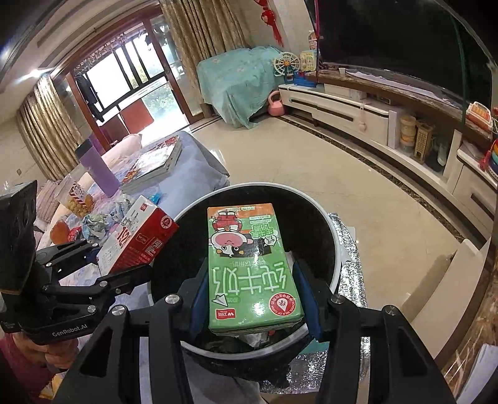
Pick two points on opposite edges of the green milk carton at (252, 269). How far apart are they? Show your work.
Physical size ≈ 4.6 cm
Edge pixels: (208, 272), (289, 267)
Apparent size = sqrt((289 - 208)^2 + (272 - 267)^2) = 81 px
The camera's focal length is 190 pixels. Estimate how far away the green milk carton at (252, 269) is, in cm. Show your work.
Depth = focal length * physical size / apparent size = 190 * 4.6 / 81 = 10.8 cm
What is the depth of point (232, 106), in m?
1.461
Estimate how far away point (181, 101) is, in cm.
210.7
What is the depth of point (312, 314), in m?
0.075
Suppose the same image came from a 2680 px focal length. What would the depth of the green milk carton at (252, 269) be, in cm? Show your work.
Depth = focal length * physical size / apparent size = 2680 * 4.6 / 81 = 152.2 cm
